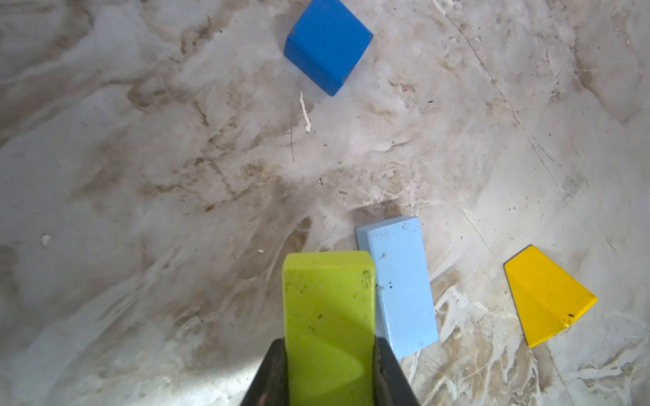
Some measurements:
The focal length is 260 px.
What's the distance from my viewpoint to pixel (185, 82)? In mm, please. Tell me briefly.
Estimated at 114 mm.
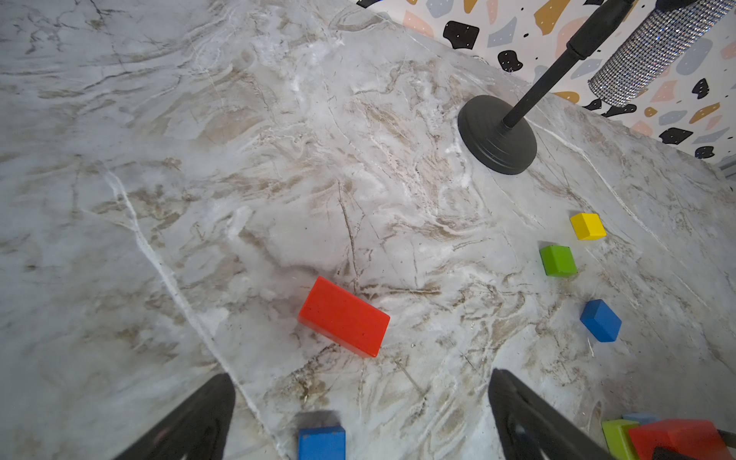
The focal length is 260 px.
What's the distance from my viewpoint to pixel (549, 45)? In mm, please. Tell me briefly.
Estimated at 427 mm.
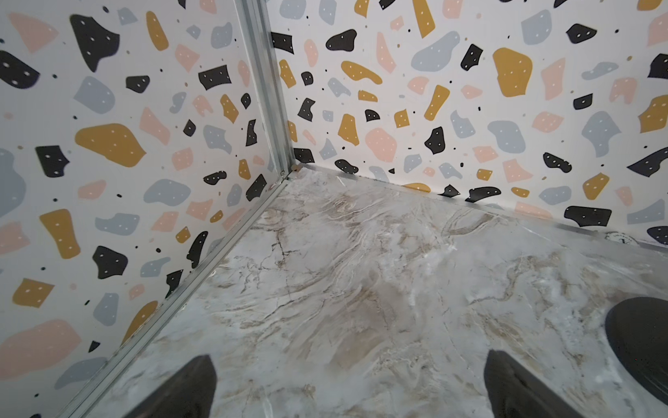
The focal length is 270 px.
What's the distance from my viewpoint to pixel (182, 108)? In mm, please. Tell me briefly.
Estimated at 379 mm.
